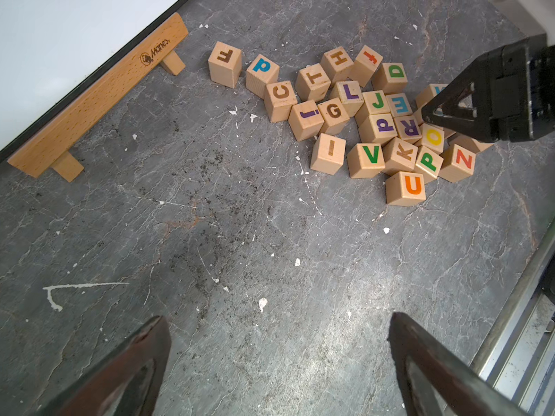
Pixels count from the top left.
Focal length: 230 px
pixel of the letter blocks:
[377, 102]
